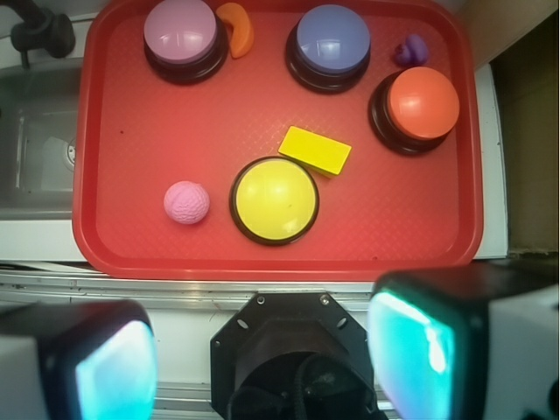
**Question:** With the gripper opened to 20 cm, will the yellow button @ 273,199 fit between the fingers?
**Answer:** yes

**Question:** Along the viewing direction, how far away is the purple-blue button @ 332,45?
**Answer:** approximately 26.8 cm

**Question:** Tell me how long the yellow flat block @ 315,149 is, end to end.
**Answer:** approximately 6.5 cm

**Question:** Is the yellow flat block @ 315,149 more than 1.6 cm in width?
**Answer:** yes

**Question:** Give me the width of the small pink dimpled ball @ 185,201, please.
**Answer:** approximately 4.0 cm

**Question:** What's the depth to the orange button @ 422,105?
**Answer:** approximately 26.4 cm

